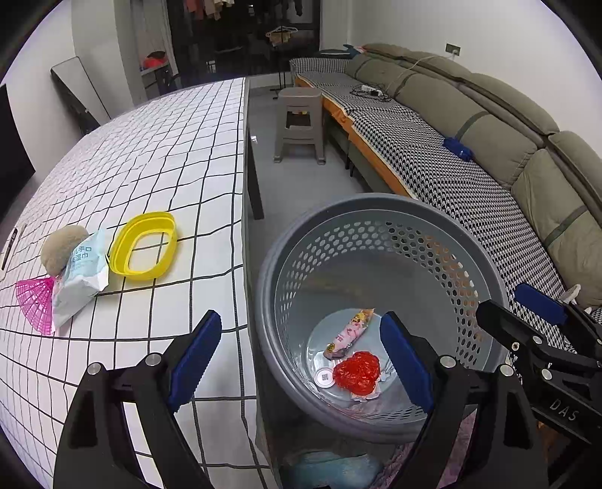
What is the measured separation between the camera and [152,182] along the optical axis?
260 mm

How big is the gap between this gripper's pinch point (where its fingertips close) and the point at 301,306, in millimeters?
188

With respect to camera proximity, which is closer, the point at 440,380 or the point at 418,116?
the point at 440,380

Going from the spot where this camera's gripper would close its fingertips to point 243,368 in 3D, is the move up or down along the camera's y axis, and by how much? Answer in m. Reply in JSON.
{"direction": "down", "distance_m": 0.039}

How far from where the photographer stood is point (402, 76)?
4.258 ft

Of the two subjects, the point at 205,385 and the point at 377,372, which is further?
the point at 377,372

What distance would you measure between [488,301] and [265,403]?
0.15 meters

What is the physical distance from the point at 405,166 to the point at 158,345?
91.6 centimetres

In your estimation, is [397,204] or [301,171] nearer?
[397,204]

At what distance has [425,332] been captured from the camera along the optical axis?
30.7 cm

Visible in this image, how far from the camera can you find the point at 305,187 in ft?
4.56

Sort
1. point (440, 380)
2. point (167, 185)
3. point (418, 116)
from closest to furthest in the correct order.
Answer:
point (440, 380)
point (167, 185)
point (418, 116)

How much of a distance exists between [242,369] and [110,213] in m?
0.27

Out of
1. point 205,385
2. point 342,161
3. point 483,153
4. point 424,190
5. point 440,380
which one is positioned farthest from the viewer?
point 342,161

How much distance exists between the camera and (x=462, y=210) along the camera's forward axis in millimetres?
620

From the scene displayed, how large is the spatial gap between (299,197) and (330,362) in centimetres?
108.6

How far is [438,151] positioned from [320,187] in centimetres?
74.2

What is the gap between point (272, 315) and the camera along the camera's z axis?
0.613ft

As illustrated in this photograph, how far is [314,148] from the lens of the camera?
168.9cm

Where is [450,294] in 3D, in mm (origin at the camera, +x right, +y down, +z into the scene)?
(204, 58, 263)

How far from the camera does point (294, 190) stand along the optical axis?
1.37 meters

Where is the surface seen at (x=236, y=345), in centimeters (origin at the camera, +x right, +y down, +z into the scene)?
(-4.2, 6.1, 13.9)

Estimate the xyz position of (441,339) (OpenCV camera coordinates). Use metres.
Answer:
(0.199, 0.125, 0.267)

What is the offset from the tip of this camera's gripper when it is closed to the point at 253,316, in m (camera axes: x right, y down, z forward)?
(-0.036, 0.014, 0.036)

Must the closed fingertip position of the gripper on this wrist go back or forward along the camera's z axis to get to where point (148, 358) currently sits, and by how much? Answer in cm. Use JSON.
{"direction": "back", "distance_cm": 6.4}

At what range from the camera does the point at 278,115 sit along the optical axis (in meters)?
1.34

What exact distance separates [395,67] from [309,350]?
2.15 metres
